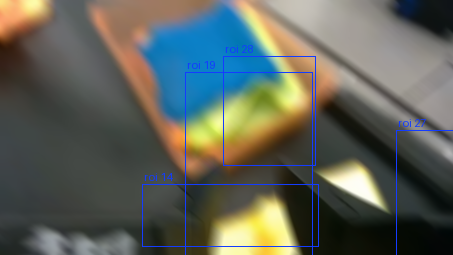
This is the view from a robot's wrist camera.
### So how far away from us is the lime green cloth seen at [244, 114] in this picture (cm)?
24.4 cm

